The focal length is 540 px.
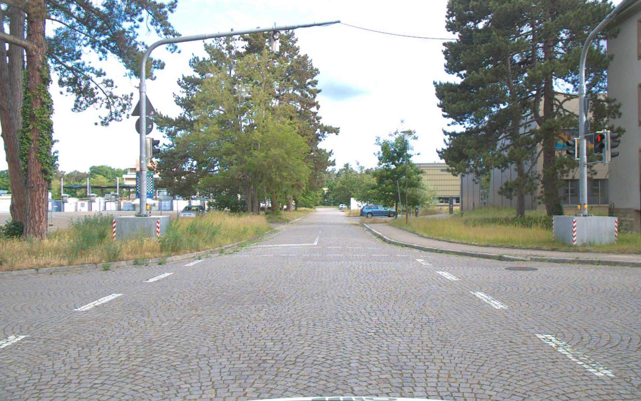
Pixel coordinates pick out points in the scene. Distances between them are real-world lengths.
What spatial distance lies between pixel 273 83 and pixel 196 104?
9956mm

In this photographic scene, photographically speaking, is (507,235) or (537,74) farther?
(537,74)

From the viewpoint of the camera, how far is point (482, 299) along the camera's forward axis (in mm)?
8308

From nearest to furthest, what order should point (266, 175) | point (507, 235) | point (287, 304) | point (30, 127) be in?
1. point (287, 304)
2. point (30, 127)
3. point (507, 235)
4. point (266, 175)

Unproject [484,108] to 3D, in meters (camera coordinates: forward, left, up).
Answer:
(30.40, -8.95, 4.74)

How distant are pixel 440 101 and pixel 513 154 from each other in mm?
7320

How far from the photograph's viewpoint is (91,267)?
13.2m

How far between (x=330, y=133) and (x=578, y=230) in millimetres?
43510

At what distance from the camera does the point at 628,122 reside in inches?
1237

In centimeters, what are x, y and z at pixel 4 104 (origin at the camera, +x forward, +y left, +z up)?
(1698, 1011, 280)

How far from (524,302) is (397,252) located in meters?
9.04

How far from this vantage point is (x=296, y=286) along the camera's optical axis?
9.64m

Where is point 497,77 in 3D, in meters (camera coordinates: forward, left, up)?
(30.77, -9.79, 6.54)

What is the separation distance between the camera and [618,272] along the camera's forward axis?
11.7 m

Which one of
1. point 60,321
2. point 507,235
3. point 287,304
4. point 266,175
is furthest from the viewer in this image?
point 266,175

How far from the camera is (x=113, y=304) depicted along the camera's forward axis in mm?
8141

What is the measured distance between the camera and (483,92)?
2994cm

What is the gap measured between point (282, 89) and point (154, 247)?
45.2 metres

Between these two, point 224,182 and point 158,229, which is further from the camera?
point 224,182

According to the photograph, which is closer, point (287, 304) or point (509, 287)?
point (287, 304)

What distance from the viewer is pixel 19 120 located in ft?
58.8

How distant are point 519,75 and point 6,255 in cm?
2688

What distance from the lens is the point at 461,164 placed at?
3065cm
